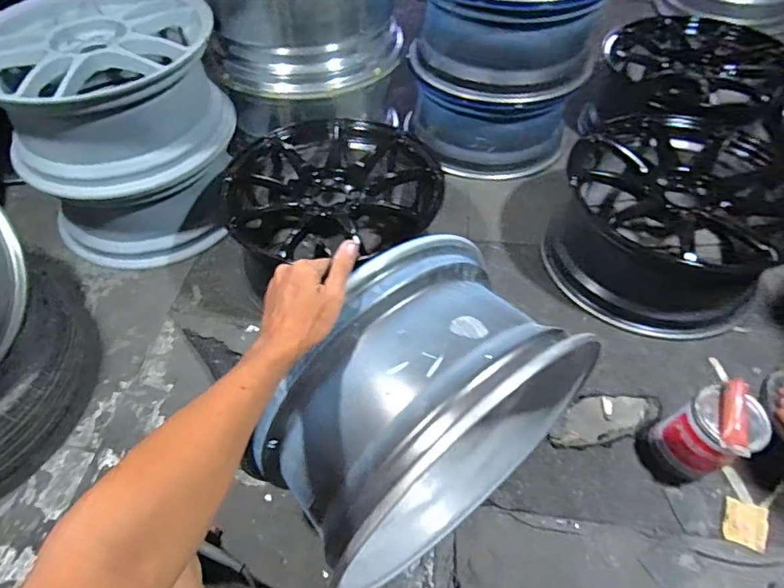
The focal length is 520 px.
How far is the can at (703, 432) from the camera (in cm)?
81.9
